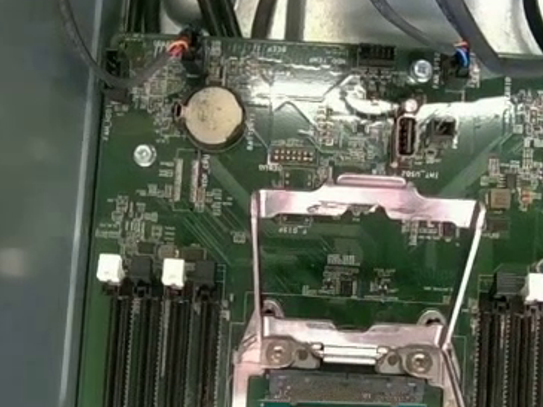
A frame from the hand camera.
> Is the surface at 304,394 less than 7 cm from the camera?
No.
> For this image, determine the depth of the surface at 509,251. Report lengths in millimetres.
197 mm.
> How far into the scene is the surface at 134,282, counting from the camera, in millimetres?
189 mm.
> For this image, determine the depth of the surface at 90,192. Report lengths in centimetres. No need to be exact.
21 cm.
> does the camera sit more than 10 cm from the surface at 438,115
Yes.
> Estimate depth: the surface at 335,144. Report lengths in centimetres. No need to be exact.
21 cm.
